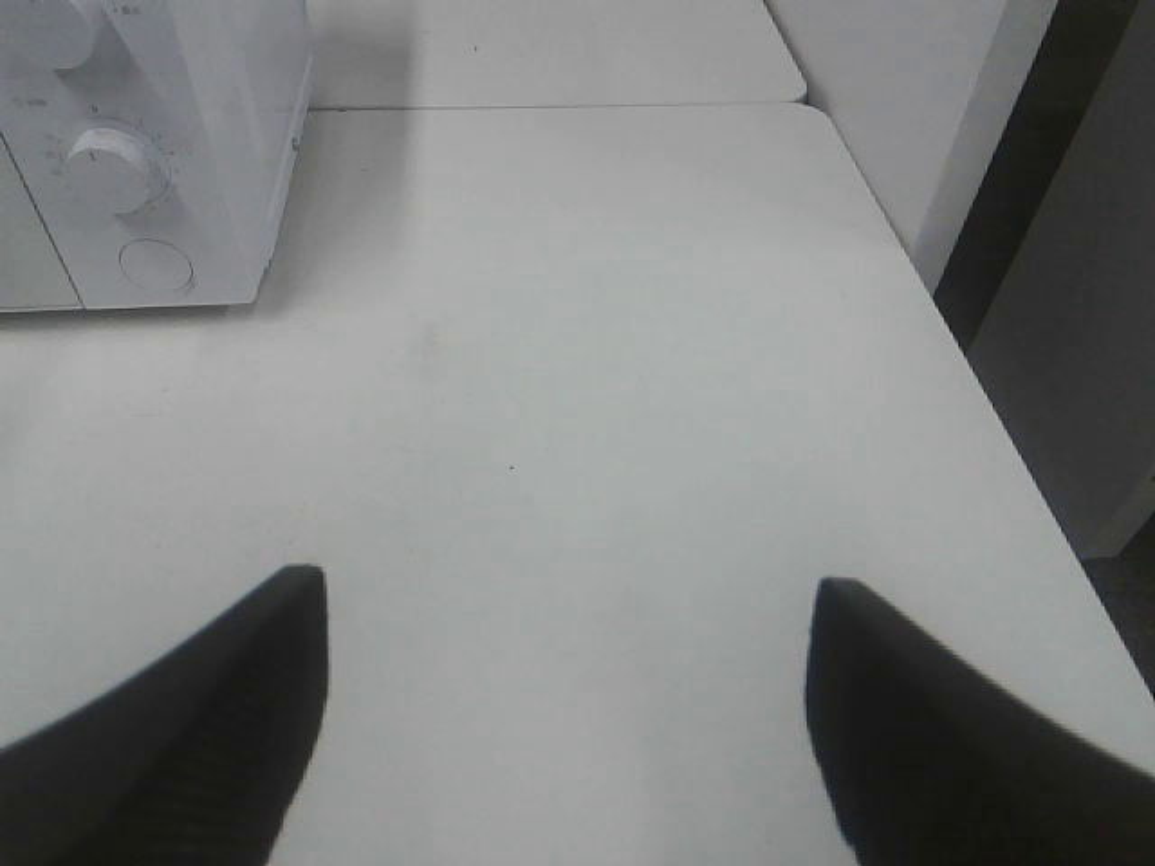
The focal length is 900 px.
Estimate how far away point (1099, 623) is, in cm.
39.2
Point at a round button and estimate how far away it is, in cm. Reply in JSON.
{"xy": [114, 166], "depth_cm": 41.1}
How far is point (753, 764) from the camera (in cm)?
34.2
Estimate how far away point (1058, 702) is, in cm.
36.5
